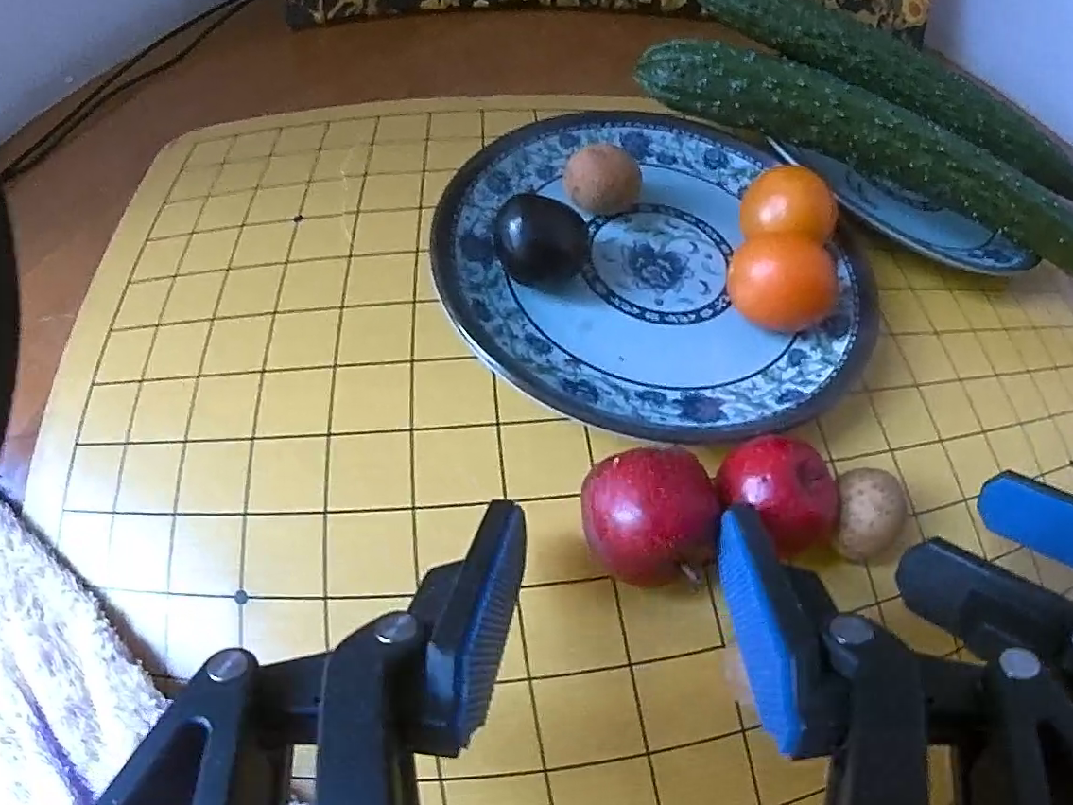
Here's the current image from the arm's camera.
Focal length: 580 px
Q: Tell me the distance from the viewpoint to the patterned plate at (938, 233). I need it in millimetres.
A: 230 millimetres
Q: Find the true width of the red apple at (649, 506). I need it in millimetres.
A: 29 millimetres
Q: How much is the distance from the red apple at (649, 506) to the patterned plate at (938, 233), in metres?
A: 0.201 metres
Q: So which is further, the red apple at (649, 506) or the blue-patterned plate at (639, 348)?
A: the blue-patterned plate
